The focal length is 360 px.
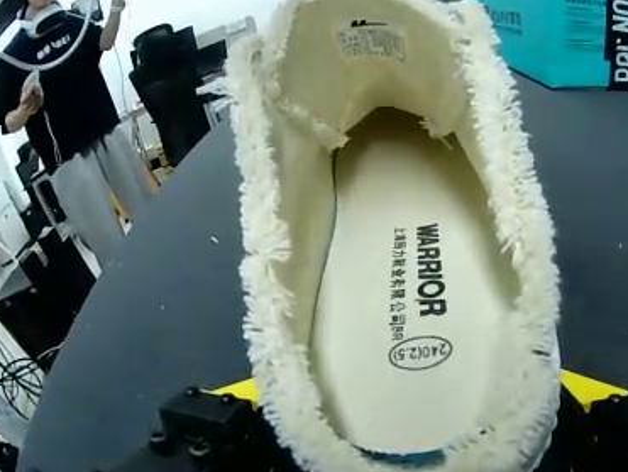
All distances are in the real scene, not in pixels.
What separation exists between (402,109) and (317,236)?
7.2cm

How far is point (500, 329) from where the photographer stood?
7.4 centimetres

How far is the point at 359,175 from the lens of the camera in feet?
0.47

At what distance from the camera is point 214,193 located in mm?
286

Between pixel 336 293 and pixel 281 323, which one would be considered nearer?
pixel 281 323

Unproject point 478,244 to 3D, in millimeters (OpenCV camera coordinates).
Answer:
(50, 3, 102)

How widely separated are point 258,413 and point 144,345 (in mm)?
112

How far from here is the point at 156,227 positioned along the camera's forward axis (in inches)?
10.64

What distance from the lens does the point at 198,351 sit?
0.493 ft

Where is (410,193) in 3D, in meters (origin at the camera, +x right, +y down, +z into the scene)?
(0.035, -0.016, 0.128)

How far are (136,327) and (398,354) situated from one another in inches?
6.09

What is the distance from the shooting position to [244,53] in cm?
10.2

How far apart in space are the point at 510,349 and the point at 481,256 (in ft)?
0.14

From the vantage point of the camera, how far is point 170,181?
0.35 meters

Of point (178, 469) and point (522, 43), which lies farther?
point (522, 43)

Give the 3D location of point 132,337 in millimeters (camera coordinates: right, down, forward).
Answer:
(-103, 52, 172)

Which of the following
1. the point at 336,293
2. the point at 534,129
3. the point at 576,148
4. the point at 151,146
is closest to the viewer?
the point at 336,293

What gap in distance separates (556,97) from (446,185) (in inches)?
11.56

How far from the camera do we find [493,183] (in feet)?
0.24

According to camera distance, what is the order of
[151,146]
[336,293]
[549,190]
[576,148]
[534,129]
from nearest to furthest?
[336,293] < [549,190] < [576,148] < [534,129] < [151,146]

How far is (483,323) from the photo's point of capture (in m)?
0.08

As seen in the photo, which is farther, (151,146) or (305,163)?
(151,146)

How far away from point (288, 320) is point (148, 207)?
286 mm
